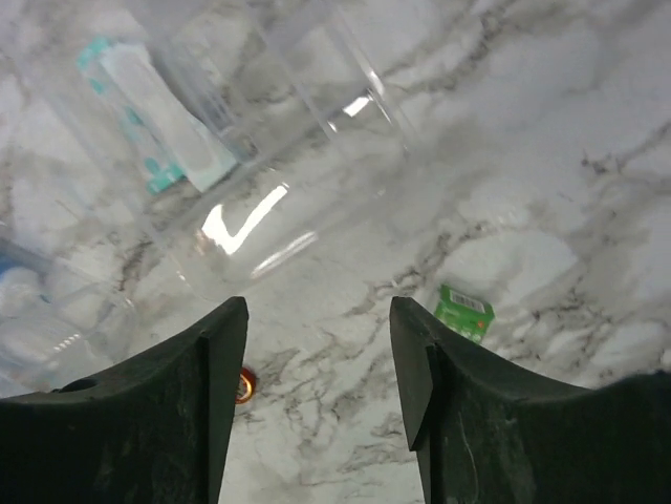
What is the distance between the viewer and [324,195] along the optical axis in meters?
0.246

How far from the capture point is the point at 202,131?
23.0cm

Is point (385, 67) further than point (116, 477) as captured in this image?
Yes

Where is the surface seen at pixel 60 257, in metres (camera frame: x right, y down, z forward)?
(-0.188, 0.003, 0.277)

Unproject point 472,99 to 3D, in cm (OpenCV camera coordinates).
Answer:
(7.3, -8.4, 22.3)

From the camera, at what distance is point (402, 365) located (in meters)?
0.125

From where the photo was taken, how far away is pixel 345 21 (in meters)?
0.220

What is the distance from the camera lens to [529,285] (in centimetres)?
24.6

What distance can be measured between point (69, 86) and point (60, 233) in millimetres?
94

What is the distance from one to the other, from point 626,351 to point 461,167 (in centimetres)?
15.3

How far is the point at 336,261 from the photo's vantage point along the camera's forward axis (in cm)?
25.6

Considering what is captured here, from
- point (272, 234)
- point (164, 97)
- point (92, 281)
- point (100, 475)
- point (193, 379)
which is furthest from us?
point (92, 281)

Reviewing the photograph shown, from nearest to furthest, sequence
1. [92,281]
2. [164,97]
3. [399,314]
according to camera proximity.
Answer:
[399,314], [164,97], [92,281]

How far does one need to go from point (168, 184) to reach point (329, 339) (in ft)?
0.456

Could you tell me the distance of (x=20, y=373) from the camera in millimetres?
265

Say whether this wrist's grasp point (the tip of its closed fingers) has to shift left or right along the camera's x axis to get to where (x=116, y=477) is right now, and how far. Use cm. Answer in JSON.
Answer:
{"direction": "left", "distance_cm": 2.7}

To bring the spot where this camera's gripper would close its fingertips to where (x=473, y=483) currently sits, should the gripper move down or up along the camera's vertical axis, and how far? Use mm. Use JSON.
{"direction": "down", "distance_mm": 22}

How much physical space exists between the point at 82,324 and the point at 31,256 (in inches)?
2.24

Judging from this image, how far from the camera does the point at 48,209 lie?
268 mm

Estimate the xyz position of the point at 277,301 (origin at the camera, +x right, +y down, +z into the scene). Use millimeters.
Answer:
(-39, 31, 267)

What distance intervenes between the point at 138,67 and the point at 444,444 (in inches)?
9.07

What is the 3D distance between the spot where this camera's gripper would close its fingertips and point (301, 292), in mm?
116

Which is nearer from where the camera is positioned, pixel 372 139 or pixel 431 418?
pixel 431 418

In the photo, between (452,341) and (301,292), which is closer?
(452,341)

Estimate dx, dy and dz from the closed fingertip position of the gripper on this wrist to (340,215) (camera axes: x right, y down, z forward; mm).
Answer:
(8, -41, 99)

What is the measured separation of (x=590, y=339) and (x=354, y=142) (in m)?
0.187

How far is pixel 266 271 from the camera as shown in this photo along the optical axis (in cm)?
26.2
